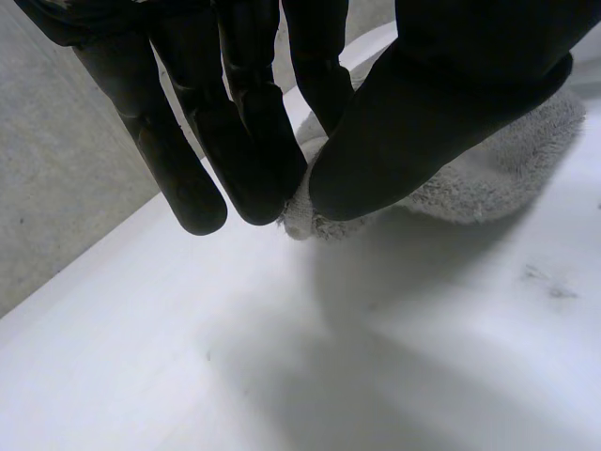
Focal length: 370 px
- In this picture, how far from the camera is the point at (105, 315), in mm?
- Approximately 389 mm.
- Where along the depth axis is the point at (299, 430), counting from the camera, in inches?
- Approximately 7.0 in.
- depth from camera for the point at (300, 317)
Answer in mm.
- Approximately 237 mm.
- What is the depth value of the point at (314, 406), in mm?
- Approximately 184 mm.
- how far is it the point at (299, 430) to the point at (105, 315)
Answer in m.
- Approximately 0.295 m.
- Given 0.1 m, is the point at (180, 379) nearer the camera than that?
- No.
